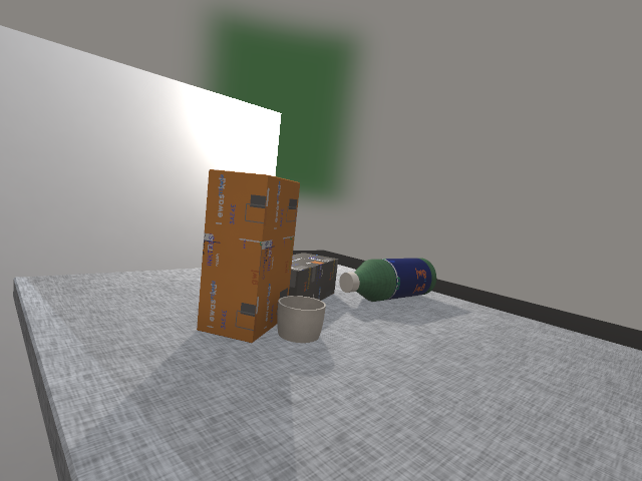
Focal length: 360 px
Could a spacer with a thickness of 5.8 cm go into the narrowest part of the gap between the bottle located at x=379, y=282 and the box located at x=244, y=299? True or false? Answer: true
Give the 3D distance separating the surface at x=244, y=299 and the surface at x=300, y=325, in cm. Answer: 6.4 cm
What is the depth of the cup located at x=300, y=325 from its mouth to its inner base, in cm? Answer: 3.1 cm
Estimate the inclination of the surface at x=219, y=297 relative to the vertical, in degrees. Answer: 0°
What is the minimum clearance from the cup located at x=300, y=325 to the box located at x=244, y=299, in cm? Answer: 0.7 cm
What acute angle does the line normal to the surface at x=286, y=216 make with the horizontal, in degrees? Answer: 0°
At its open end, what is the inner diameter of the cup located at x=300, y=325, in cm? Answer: 4.9 cm
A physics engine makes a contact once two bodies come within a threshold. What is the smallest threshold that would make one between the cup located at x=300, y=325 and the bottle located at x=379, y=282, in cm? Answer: 11.8 cm
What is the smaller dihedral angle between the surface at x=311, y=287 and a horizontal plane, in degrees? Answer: 90°
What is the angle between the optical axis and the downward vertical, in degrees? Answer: 84°
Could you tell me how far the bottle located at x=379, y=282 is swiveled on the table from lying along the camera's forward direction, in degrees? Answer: 50°
